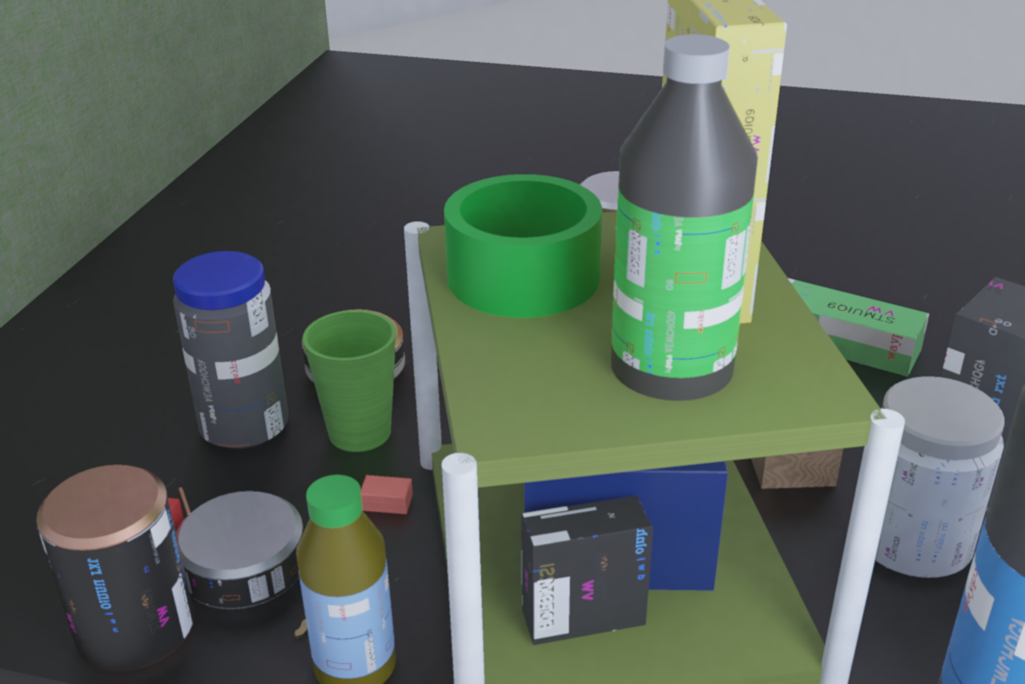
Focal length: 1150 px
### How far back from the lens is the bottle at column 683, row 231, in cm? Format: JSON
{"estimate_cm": 54.7}

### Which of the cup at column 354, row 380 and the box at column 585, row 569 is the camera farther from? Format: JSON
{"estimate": "cup"}

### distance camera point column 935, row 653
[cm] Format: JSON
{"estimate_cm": 71.7}

